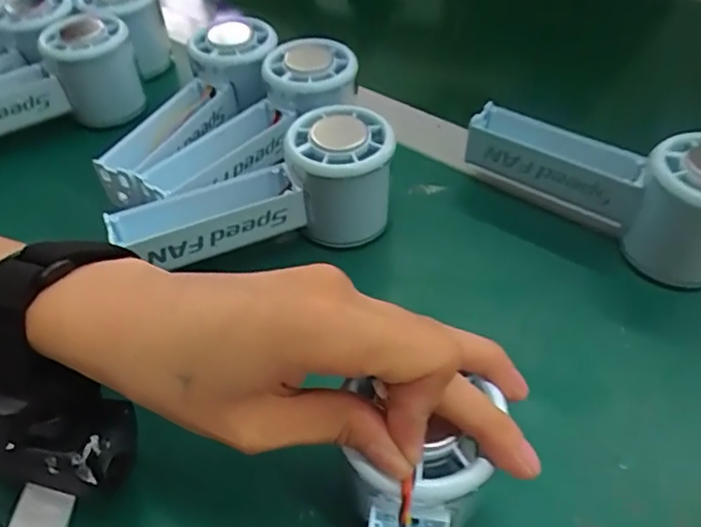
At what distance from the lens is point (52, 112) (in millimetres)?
390

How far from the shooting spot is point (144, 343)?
6.98 inches

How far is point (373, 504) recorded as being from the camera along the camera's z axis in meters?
0.19

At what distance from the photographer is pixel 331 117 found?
0.31 m

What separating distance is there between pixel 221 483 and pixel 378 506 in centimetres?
8.0

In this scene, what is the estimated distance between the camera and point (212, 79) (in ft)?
1.20

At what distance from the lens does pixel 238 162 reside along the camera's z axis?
32.7 centimetres

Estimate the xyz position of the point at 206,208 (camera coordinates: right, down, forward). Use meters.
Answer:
(-0.073, -0.028, 0.290)

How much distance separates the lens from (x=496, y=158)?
0.33 m

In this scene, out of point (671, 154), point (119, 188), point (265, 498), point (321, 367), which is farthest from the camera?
point (119, 188)

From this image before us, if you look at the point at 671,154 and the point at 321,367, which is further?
the point at 671,154

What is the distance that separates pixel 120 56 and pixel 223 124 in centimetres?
10.6

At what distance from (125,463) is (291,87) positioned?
0.725ft

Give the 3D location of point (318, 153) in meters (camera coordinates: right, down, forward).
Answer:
(-0.016, -0.055, 0.288)

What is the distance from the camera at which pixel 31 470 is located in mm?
204

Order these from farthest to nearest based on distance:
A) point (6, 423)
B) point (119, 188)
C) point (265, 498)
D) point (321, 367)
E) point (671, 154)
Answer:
point (119, 188)
point (671, 154)
point (265, 498)
point (6, 423)
point (321, 367)

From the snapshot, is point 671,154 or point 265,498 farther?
point 671,154

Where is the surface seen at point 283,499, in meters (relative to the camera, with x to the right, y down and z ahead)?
(-0.027, 0.096, 0.234)

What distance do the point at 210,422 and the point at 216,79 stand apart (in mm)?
258

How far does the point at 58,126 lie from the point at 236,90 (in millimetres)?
138

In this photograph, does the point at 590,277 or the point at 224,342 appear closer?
the point at 224,342

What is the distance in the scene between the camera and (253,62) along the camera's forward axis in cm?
36.4

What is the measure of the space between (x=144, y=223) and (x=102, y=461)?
0.12 metres
